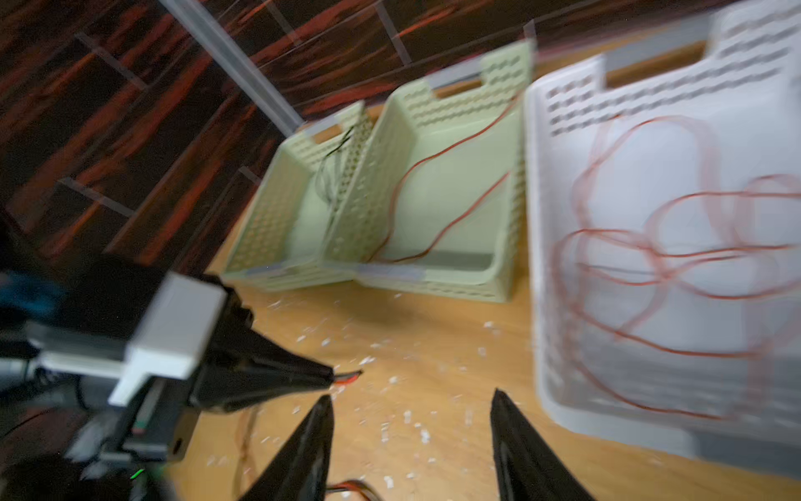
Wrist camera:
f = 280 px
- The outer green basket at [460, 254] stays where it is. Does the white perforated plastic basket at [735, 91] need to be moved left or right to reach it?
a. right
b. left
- b. left
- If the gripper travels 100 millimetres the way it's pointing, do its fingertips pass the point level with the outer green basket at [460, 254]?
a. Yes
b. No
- b. No
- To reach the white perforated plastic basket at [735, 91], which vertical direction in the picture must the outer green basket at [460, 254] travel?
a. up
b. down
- a. up
